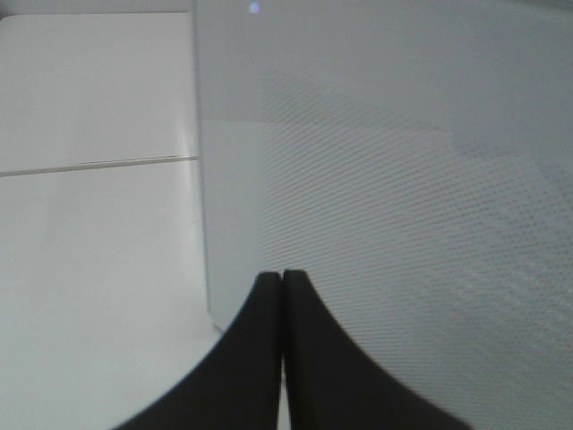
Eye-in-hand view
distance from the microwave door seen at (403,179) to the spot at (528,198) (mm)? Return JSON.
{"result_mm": 41}
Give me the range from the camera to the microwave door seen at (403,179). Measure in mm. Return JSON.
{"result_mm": 160}
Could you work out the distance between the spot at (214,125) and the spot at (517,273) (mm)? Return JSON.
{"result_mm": 149}
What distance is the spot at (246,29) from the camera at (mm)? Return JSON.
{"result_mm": 181}
